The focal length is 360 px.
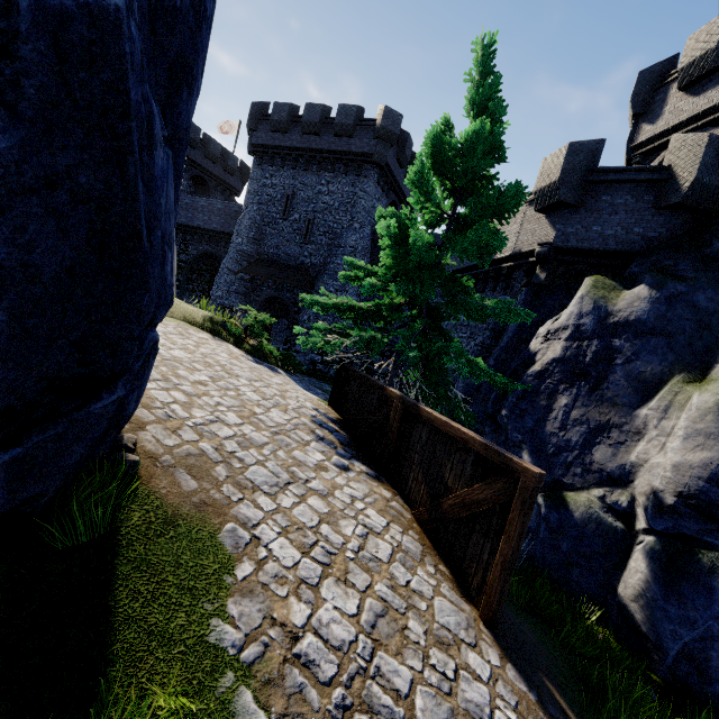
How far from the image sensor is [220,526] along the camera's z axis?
385cm

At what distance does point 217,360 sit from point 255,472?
4525 mm

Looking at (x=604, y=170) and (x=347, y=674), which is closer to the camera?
(x=347, y=674)

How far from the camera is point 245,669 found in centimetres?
284

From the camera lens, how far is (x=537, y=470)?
13.2 feet

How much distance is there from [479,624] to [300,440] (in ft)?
12.2

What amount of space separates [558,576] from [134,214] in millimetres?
9055

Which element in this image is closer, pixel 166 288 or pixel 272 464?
pixel 166 288

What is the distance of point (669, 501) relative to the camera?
6660 mm

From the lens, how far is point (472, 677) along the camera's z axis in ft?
11.4

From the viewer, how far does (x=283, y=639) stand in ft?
10.3

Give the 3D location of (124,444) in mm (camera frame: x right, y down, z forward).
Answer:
(-2559, 922, 3908)

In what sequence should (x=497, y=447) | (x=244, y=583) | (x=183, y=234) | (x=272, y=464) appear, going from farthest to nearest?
(x=183, y=234) > (x=272, y=464) > (x=497, y=447) > (x=244, y=583)

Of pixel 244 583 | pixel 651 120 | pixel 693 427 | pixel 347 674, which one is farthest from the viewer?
pixel 651 120

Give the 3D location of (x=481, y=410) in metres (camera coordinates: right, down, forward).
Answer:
(4.00, 1.68, 11.80)

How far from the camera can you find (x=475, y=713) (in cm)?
319

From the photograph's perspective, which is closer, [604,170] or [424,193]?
[424,193]

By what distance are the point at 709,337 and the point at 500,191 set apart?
581 centimetres

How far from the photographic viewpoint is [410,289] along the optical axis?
782 cm

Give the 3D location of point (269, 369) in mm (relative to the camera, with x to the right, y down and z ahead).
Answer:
(-2765, 292, 10992)

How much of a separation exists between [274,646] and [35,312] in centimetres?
311

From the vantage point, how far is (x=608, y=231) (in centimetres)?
1133

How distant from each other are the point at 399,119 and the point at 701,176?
57.6 feet
